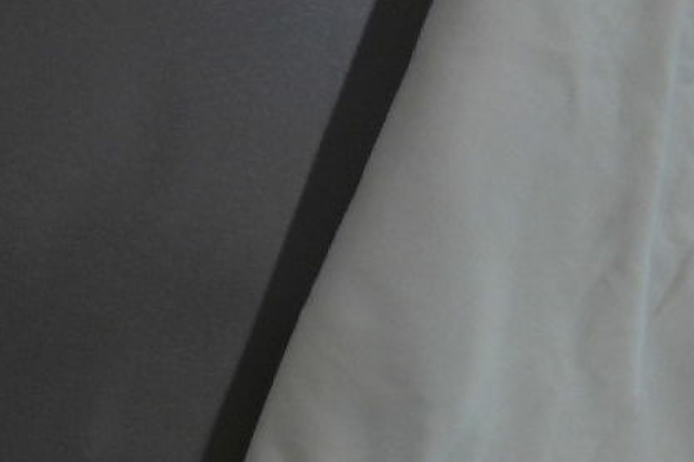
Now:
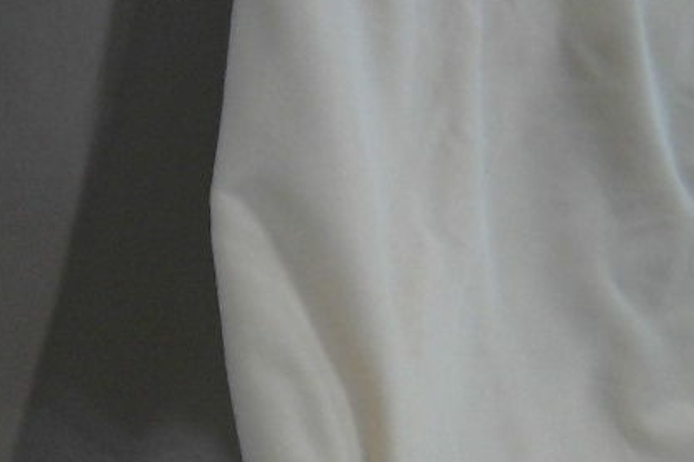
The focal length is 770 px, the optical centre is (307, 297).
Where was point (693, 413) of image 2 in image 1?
out of view
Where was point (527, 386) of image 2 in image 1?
out of view
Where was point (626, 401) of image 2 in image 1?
out of view
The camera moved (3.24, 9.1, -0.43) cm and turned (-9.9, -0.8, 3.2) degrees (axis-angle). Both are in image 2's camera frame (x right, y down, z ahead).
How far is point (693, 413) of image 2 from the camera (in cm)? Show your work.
Same point in image 1: out of view, so can't triangulate
Estimated depth ≈ 27.6 cm
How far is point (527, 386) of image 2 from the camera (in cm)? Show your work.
Same point in image 1: out of view, so can't triangulate
Estimated depth ≈ 24.6 cm
